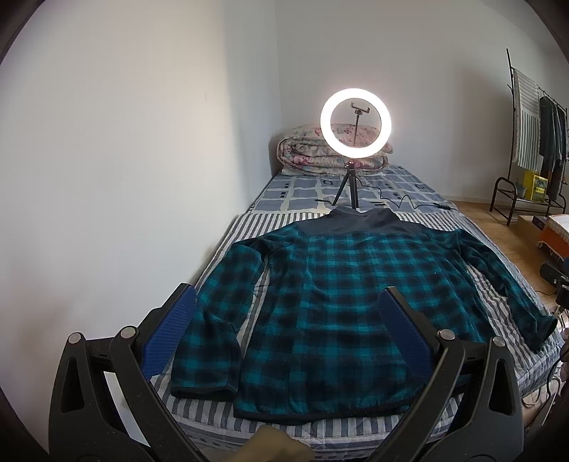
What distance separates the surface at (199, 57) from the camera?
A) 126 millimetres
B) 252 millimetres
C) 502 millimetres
C
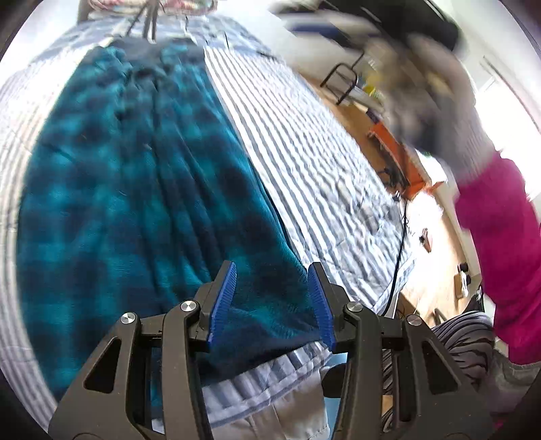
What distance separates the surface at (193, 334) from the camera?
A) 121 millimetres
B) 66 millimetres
B
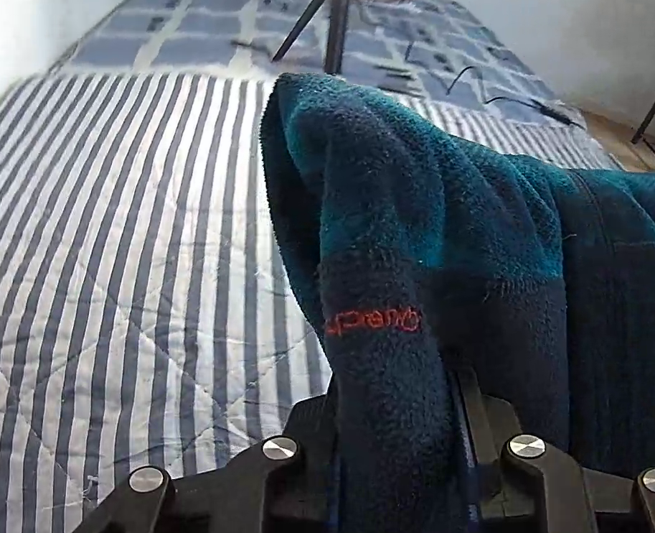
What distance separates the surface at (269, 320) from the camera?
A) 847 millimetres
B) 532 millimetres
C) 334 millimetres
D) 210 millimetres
C
